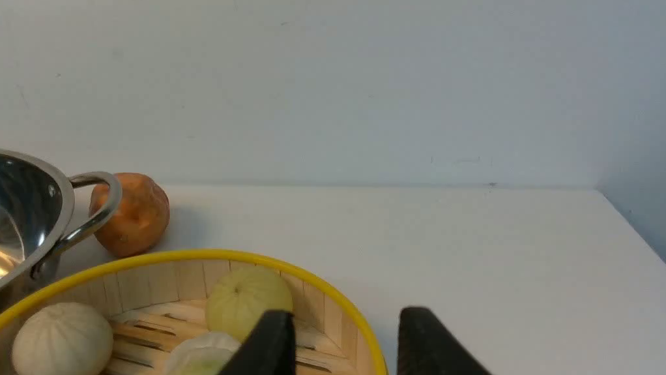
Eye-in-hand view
the spot at x=256, y=44–the spot at x=549, y=162 distance (inches)	12.3
est. distance the spot at x=116, y=354 to the spot at x=389, y=252 (inches)	9.0
the spot at x=472, y=285/the spot at x=27, y=262 closer to camera	spot at x=27, y=262
measured depth of the spot at x=256, y=44 (inches)	21.5
the spot at x=549, y=162 distance from viewpoint (inches)	23.6
Distance (the spot at x=363, y=281, the spot at x=472, y=285) (inches)	3.3
the spot at x=389, y=252 depth value (inches)	19.5
